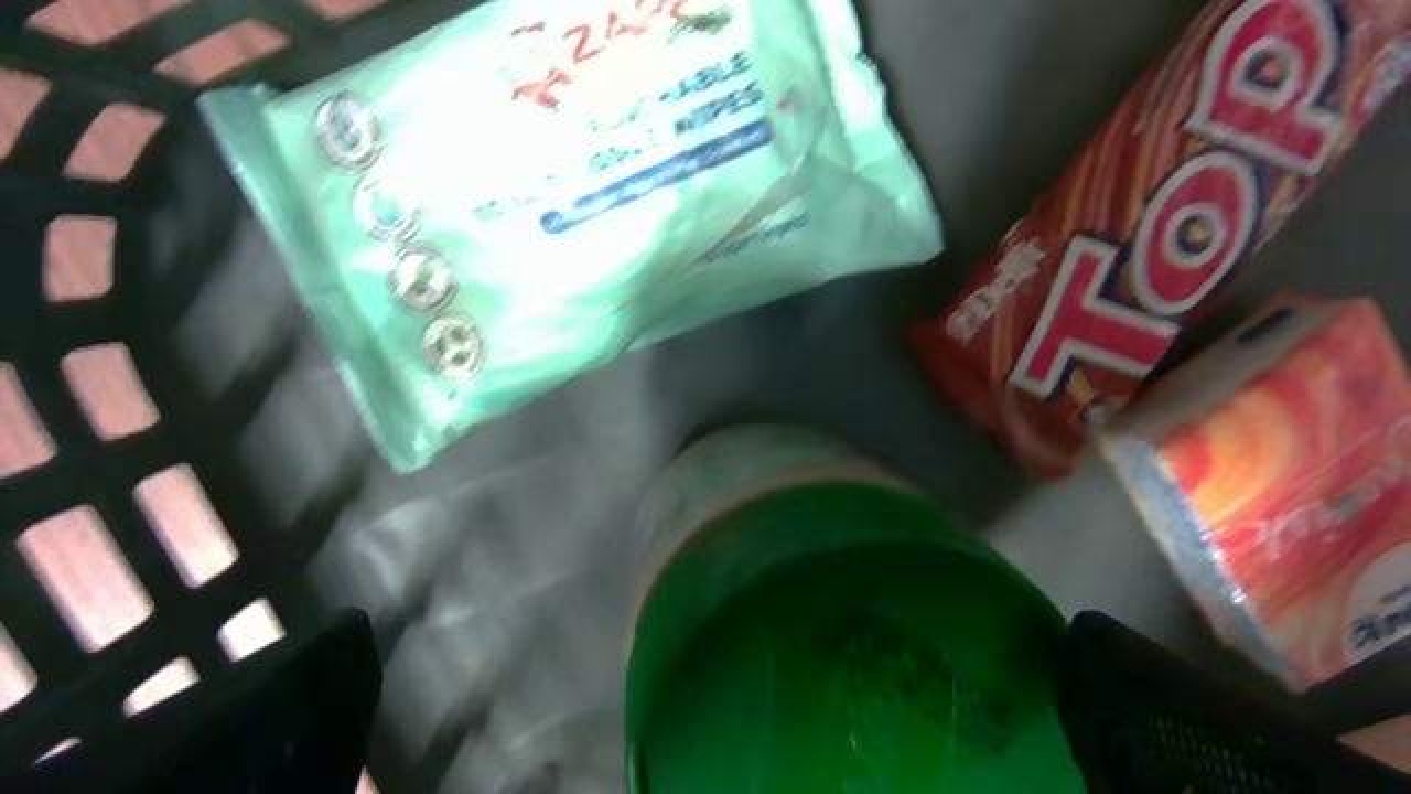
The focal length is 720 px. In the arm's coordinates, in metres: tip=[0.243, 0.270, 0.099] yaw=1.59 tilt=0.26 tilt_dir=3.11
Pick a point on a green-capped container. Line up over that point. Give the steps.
Green-capped container: pixel (849, 649)
Where the gripper would land: (703, 651)
Error right in the picture: about 0.017 m
Error up in the picture: about 0.007 m
Picture right, in the arm's axes = (cos(yaw), sin(yaw)) = (cos(1.59), sin(1.59)) = (-0.019, 1.000)
Picture up, in the arm's axes = (-sin(yaw), cos(yaw)) = (-1.000, -0.019)
Move = error right * picture right + error up * picture up = 0.017 * (-0.019, 1.000) + 0.007 * (-1.000, -0.019) = (-0.007, 0.017) m
Target = tip + move = (0.243, 0.270) + (-0.007, 0.017) = (0.236, 0.287) m
Distance to move = sqrt((-0.007)^2 + 0.017^2) = 0.018 m
Lined up before the move (within 0.02 m)? 0.018 < 0.02, so yes
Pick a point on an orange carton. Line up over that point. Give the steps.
Orange carton: pixel (1290, 486)
Where the gripper would land: (703, 651)
Error right in the picture: about 0.120 m
Error up in the picture: about 0.007 m
Picture right, in the arm's axes = (cos(yaw), sin(yaw)) = (cos(1.59), sin(1.59)) = (-0.019, 1.000)
Picture up, in the arm's axes = (-sin(yaw), cos(yaw)) = (-1.000, -0.019)
Move = error right * picture right + error up * picture up = 0.120 * (-0.019, 1.000) + 0.007 * (-1.000, -0.019) = (-0.009, 0.120) m
Target = tip + move = (0.243, 0.270) + (-0.009, 0.120) = (0.234, 0.390) m
Distance to move = sqrt((-0.009)^2 + 0.120^2) = 0.120 m
Lined up before the move (within 0.02 m)? 0.120 >= 0.02, so no
